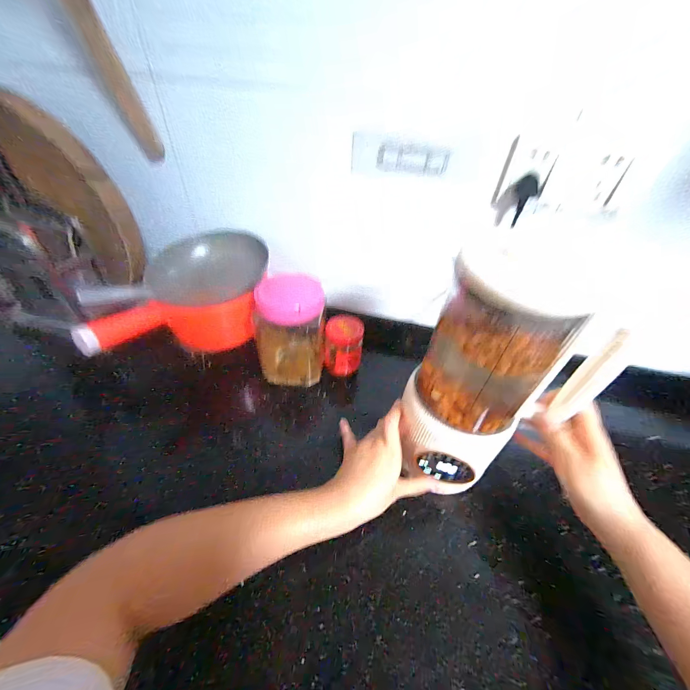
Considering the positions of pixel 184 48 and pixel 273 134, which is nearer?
pixel 184 48

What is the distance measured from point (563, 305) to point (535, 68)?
20.79 inches

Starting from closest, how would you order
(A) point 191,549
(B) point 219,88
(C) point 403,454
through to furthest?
(A) point 191,549 < (C) point 403,454 < (B) point 219,88

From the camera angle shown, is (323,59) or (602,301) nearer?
(323,59)

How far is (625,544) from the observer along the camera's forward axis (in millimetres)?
278

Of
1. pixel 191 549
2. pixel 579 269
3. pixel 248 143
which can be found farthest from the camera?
pixel 579 269

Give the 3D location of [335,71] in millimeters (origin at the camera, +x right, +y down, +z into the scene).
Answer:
(-19, -562, 601)

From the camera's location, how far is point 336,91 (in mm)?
620

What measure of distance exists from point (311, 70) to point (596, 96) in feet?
1.93

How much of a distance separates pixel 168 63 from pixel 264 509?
64.2cm

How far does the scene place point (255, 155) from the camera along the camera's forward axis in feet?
1.92

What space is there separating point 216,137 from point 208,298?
0.30 m

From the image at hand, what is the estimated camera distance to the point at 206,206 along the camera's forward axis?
0.57 meters

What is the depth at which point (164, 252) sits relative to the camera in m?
0.54

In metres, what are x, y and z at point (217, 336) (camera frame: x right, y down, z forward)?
(-0.228, -0.015, 0.525)

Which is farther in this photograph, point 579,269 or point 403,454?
point 579,269

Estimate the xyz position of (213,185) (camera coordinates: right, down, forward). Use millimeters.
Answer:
(-251, -306, 562)

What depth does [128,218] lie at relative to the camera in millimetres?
502

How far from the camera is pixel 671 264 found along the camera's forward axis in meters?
0.60

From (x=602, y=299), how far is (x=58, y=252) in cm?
111.7

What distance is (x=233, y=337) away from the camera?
21.35 inches

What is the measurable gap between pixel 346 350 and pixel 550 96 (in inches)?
26.85

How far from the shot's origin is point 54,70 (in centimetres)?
43.4
